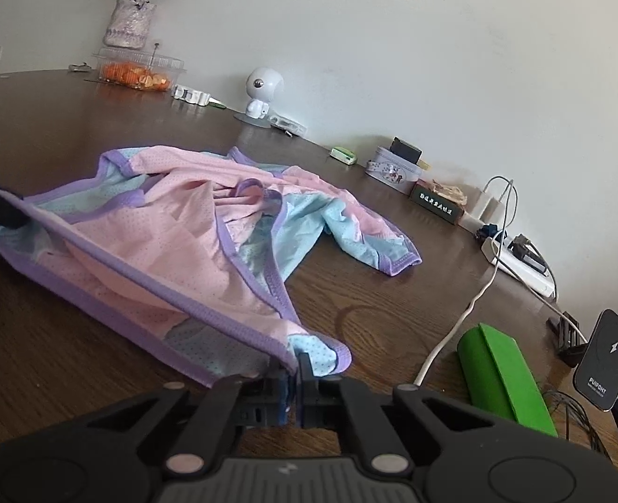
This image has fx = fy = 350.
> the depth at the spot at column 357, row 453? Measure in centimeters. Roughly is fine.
6
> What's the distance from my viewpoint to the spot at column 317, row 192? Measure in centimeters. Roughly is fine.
33
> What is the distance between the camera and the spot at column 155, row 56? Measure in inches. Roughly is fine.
29
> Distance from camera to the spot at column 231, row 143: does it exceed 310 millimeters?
Yes
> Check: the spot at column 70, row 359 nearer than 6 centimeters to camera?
No
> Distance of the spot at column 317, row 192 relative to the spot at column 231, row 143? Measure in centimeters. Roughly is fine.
24
